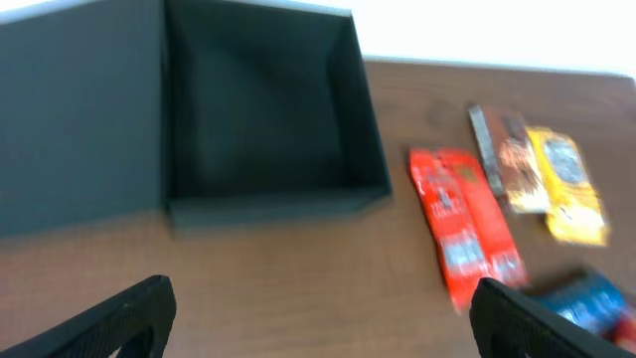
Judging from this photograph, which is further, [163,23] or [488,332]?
[163,23]

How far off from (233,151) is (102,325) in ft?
0.89

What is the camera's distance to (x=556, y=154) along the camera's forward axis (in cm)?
46.4

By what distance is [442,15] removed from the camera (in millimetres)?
403

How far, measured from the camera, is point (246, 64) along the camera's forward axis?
1.201 ft

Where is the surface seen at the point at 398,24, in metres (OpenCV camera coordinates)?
(0.098, -0.194, 0.402)

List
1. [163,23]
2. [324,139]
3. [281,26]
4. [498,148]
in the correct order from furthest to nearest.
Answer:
[498,148]
[324,139]
[281,26]
[163,23]

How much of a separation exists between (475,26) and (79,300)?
533mm

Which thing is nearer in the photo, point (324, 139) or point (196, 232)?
point (196, 232)

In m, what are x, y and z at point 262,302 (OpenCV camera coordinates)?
(-0.052, 0.112, 0.292)

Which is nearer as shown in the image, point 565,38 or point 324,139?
point 324,139

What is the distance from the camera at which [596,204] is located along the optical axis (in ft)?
1.51

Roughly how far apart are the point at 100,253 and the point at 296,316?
175 millimetres

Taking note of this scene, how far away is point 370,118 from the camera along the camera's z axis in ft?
1.00

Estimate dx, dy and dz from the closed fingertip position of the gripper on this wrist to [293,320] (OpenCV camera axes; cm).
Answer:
(-2.4, 9.6, 20.1)

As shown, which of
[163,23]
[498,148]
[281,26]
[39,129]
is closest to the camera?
[39,129]

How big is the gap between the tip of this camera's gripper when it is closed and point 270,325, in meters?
0.22

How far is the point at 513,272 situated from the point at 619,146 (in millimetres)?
412

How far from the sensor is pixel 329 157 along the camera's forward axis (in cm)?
36.4

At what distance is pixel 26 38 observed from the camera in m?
0.28

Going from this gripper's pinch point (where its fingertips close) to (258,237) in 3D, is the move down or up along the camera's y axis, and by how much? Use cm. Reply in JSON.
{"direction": "down", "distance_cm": 2.2}

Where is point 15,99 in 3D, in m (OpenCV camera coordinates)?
(-0.253, -0.066, 0.265)

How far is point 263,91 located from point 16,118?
0.22 m

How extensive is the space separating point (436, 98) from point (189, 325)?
408 mm

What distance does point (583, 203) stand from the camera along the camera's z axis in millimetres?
450

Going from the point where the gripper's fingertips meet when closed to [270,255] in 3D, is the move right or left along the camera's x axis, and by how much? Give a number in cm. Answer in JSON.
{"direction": "left", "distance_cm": 4.7}

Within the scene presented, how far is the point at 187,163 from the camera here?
1.015 ft
